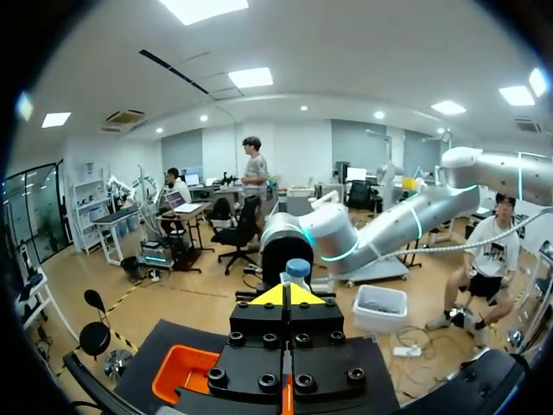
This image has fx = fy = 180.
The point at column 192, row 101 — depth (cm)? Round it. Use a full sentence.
The camera sees the point at column 192, row 101 at a depth of 270 cm.
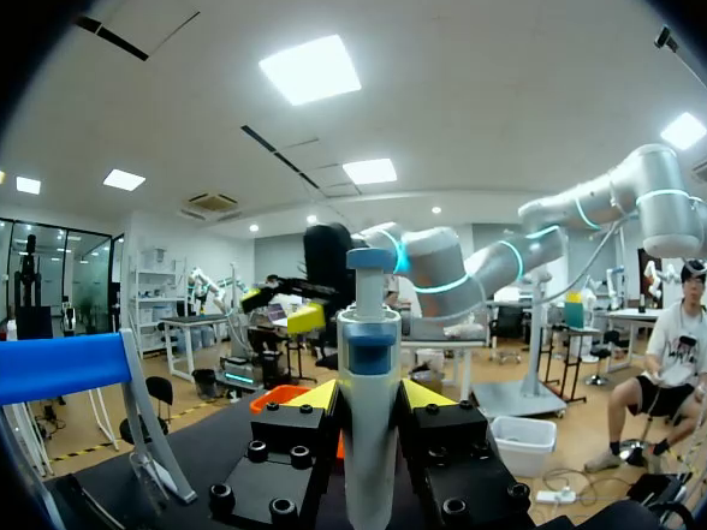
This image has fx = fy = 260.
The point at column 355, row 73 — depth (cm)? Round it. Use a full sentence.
The camera sees the point at column 355, row 73 at a depth of 142 cm.
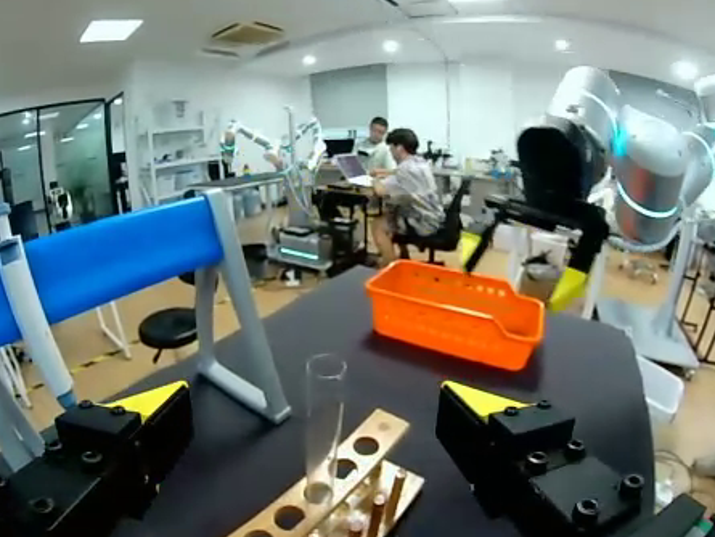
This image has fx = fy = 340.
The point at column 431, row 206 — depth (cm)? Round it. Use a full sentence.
The camera sees the point at column 431, row 206 at a depth of 221 cm.
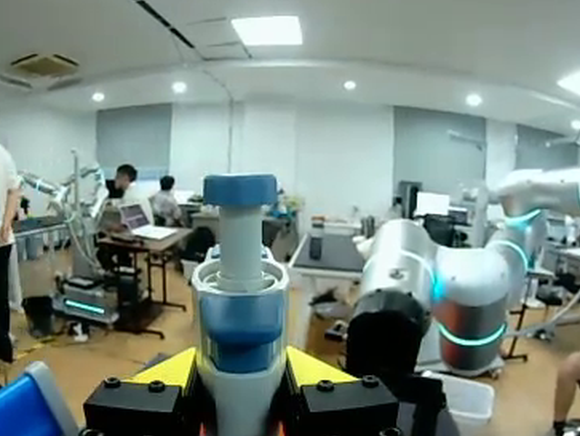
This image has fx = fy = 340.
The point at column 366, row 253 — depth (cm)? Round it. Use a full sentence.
The camera sees the point at column 366, row 253 at a depth of 211 cm.
